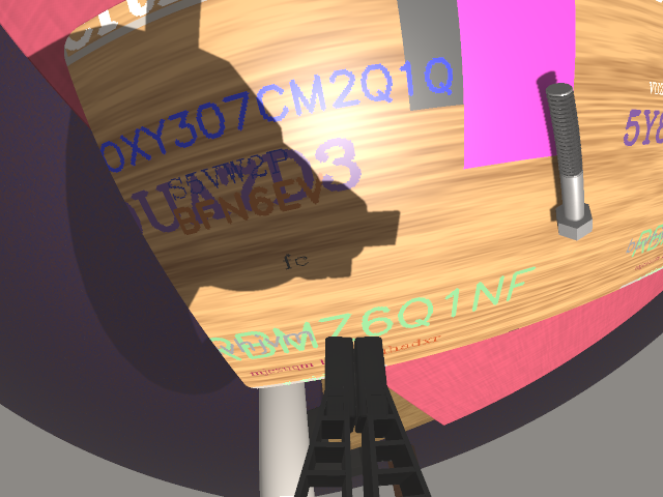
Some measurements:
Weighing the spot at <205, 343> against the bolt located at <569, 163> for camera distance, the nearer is the bolt located at <569, 163>.
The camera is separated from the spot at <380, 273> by 15.5 cm.
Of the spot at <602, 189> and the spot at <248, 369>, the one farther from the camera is the spot at <248, 369>.
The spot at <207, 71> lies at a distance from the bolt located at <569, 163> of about 14.4 cm.
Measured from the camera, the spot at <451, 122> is 11.3 cm away.
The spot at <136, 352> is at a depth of 151.0 cm.
